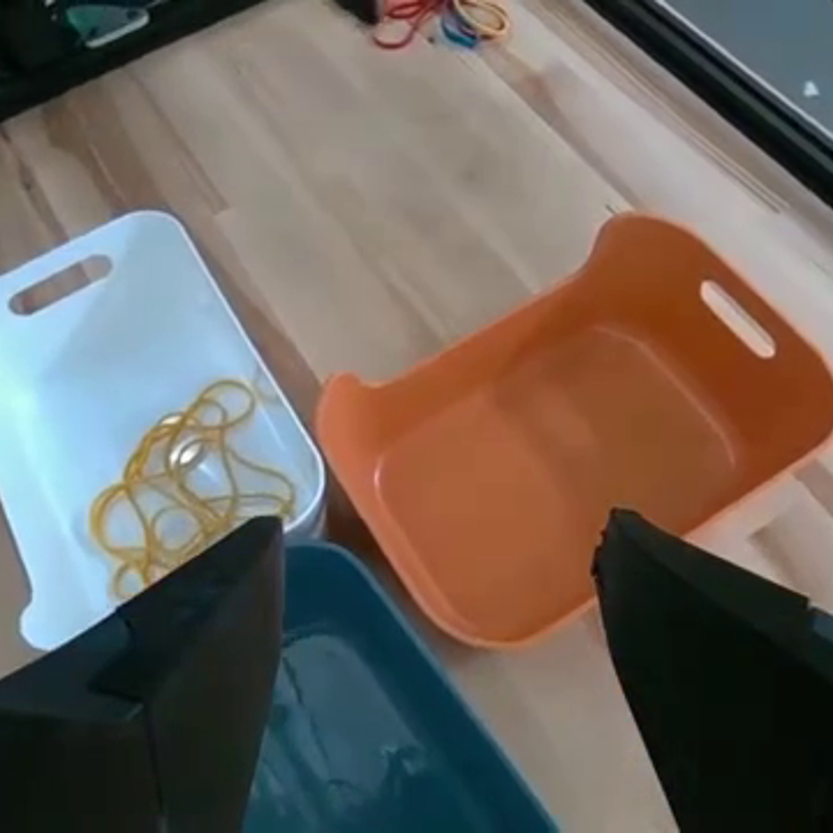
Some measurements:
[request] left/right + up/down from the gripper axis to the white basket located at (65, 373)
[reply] left: 19.4 cm and down: 7.3 cm
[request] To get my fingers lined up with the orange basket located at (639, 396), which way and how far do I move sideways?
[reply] right: 12.8 cm
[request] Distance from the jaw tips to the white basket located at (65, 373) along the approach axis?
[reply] 31.8 cm
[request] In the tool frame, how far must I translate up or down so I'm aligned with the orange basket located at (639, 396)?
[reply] down: 7.7 cm
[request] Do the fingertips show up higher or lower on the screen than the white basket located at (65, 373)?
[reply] lower
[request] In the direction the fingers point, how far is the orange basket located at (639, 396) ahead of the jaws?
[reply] 28.8 cm
